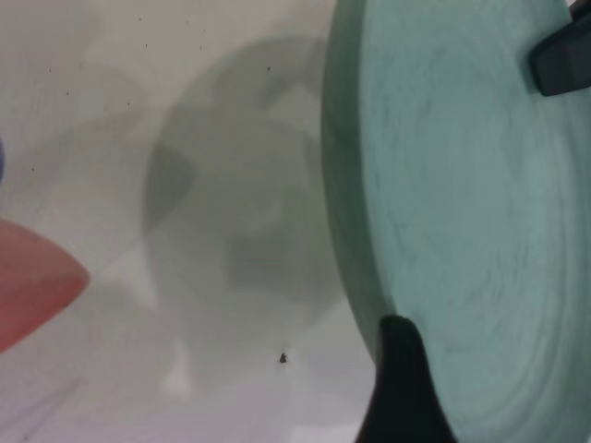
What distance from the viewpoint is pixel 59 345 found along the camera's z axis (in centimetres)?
23.8

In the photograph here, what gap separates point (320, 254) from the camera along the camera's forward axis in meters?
0.302

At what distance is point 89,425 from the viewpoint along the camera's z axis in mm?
239

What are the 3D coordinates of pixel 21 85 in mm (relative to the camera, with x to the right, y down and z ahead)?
(-121, -62, 247)

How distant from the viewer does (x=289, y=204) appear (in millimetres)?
298

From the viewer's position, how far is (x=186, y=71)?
282mm

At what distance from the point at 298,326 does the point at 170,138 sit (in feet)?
0.372

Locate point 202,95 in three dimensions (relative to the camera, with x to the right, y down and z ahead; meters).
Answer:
(-0.050, -0.067, 0.285)

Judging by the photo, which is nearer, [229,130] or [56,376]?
[56,376]

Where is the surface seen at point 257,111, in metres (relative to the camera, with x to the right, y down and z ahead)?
(-0.023, -0.062, 0.298)

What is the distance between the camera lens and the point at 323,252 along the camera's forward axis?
0.994 ft

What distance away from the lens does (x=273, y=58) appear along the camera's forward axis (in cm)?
30.7

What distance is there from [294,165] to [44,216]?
124 millimetres

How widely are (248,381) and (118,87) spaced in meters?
0.153

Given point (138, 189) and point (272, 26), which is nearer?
point (138, 189)

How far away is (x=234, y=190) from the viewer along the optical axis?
11.21 inches

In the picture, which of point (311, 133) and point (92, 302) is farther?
point (311, 133)

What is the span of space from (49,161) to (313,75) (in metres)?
0.146

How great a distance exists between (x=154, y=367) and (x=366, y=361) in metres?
0.113

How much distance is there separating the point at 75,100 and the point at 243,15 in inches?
3.97

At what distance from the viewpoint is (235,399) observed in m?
0.269
